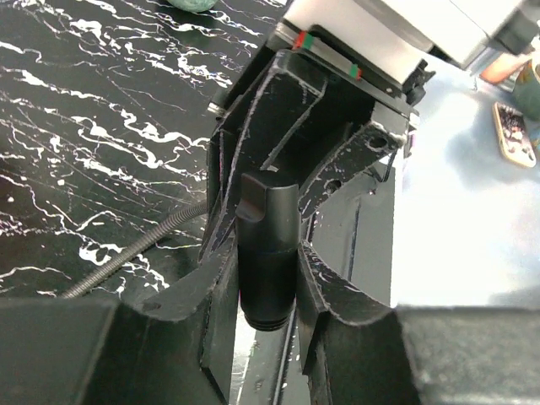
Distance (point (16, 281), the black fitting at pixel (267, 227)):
316 mm
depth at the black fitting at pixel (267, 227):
118 mm
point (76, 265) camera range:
332 mm
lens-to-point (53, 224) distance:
343 mm
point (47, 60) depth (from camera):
427 mm
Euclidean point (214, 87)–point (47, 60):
219 mm
